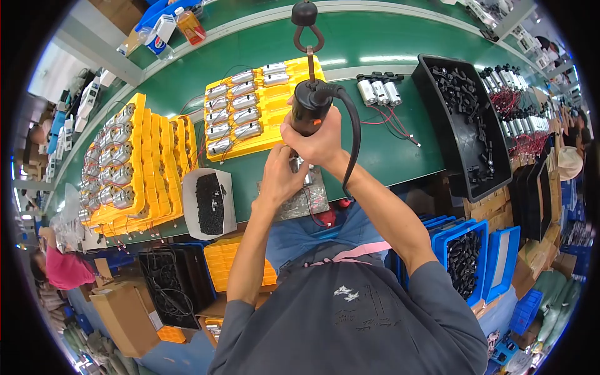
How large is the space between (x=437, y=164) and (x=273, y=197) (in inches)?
16.82

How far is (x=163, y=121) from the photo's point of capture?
0.328 meters

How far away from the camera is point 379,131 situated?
0.441 metres

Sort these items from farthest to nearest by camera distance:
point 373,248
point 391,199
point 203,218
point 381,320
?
point 373,248
point 203,218
point 391,199
point 381,320

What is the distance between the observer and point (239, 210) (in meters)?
0.441

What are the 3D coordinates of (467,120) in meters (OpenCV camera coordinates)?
(0.517, -0.214, 0.425)

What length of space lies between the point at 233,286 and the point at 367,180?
319 mm

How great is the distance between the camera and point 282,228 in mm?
597

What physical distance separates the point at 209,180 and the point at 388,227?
1.314 feet

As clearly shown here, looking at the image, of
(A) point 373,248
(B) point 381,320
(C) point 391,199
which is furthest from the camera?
(A) point 373,248

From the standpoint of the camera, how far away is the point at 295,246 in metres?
0.561

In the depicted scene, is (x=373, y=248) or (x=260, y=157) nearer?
(x=260, y=157)

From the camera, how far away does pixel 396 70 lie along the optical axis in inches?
17.61

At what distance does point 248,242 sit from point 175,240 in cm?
98.2

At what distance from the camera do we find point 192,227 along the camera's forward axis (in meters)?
0.368

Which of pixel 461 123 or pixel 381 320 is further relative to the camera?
pixel 461 123

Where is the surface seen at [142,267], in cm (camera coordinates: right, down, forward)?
(-78.6, 38.4, 60.3)

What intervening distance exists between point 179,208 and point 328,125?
34.5cm

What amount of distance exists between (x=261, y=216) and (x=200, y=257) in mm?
708

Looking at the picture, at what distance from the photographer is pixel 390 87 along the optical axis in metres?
0.414

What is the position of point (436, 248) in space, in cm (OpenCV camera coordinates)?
(50.5, 23.6, 59.2)

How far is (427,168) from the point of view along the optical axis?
0.431m

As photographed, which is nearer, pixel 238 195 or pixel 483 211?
pixel 238 195
